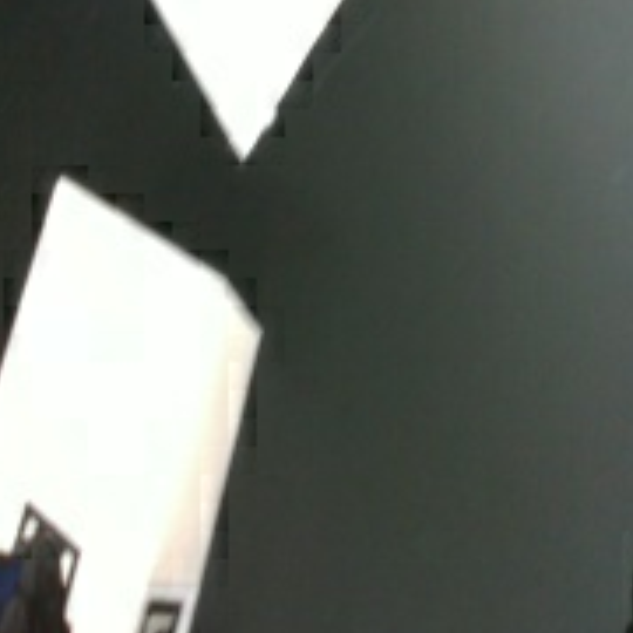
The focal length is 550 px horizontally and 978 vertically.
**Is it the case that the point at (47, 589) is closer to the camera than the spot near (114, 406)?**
yes

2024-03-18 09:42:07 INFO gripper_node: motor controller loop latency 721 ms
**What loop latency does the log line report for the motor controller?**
721 ms

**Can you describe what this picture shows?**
It shows a dark grey surface with a bright white angular object at the left, a white pointed shape at the top, and dark patterned details in the lower left corner.

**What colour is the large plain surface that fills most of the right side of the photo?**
It is dark grey.

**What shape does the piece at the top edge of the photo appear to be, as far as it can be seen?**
A downward-pointing triangle

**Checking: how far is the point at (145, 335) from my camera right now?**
15.4 centimeters

